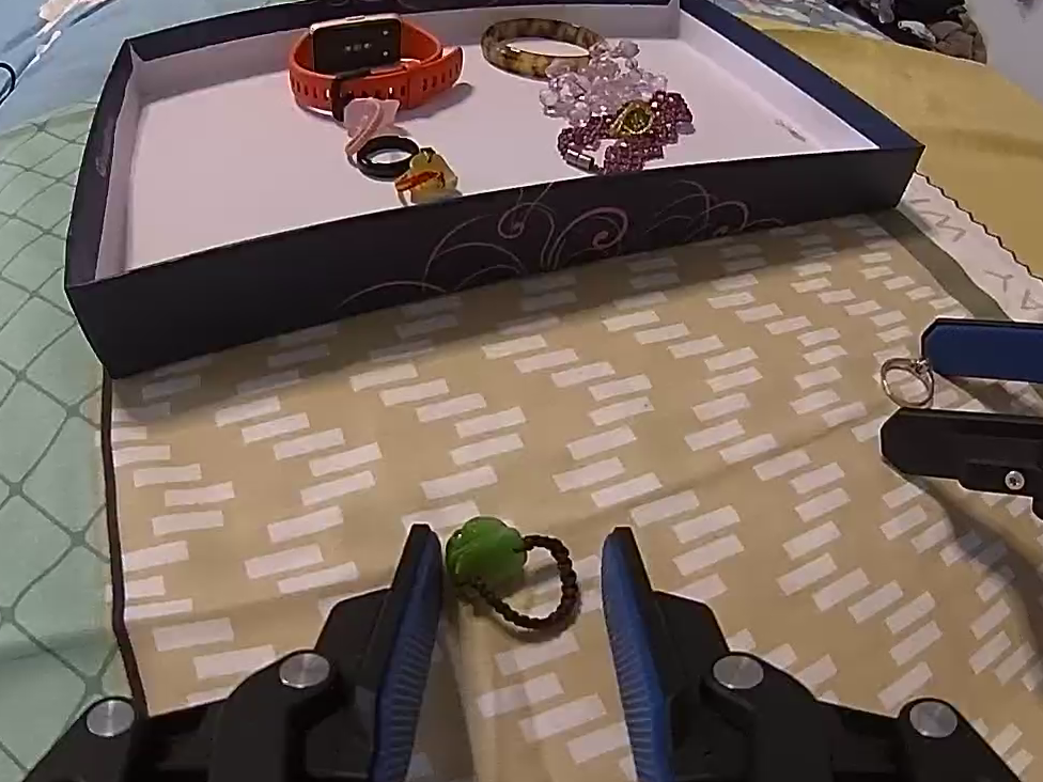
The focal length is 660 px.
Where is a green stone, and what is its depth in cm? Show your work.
Pixel: (487, 554)
Edges: (447, 544), (524, 560)
Span in the image = √((524 - 447)² + (560 - 544)²) = 79 px
Physical span ≈ 1.5 cm
Depth = focal length · physical span / span in the image = 660 · 1.5 / 79 = 12.5 cm
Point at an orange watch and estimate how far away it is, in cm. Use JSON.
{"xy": [356, 58], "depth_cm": 26.5}
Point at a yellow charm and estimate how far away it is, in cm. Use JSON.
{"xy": [427, 178], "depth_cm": 20.1}
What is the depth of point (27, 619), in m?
0.105
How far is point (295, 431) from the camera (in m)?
0.147
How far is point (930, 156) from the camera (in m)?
0.288
